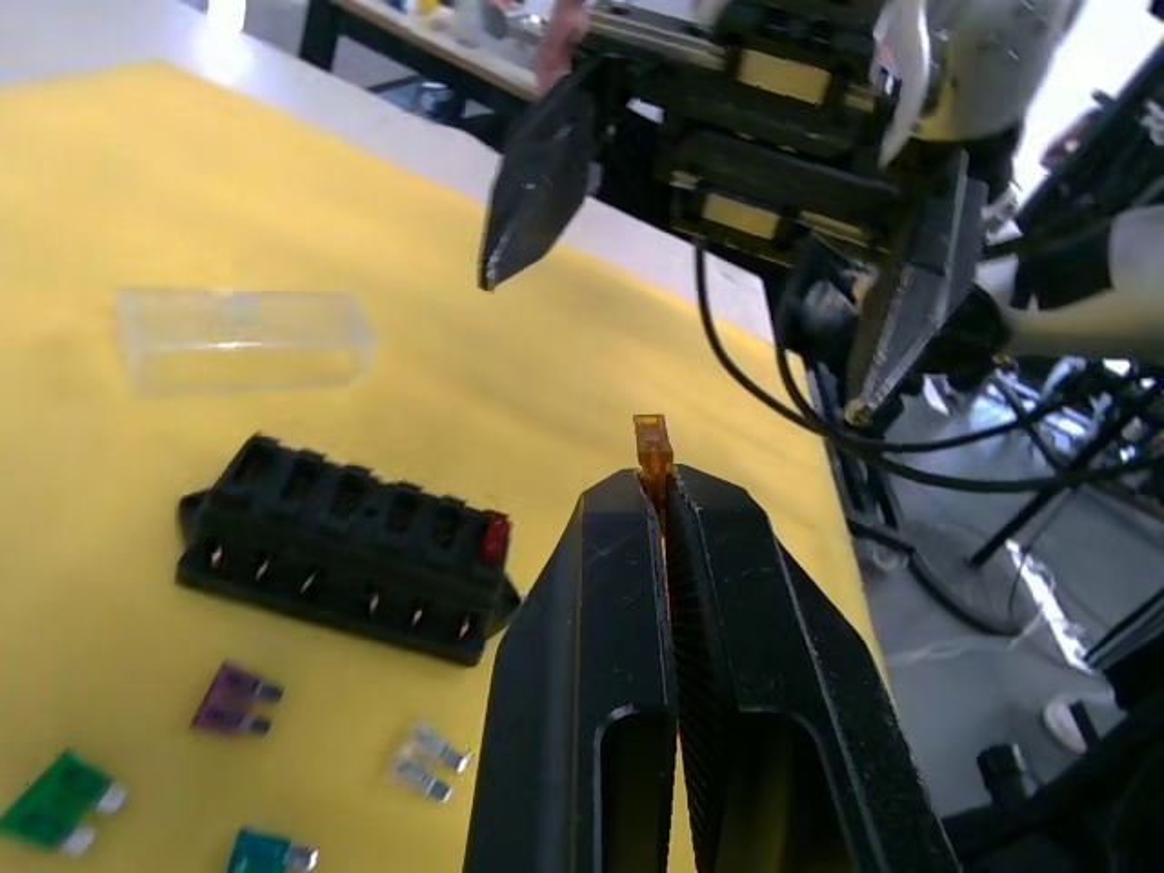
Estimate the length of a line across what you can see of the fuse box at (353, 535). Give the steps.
True size ≈ 4.9 cm
Edges: (327, 627), (372, 471)
Size in pixels = √((372 − 327)² + (627 − 471)²) = 162 px
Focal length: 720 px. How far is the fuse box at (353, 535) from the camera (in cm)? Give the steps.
Distance = focal length × true size / size in pixels = 720 × 4.9 / 162 = 21.8 cm
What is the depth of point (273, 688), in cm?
19.4
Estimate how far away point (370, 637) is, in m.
0.22
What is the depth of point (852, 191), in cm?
16.5
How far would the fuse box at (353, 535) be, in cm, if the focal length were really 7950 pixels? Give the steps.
Distance = focal length × true size / size in pixels = 7950 × 4.9 / 162 = 240.5 cm
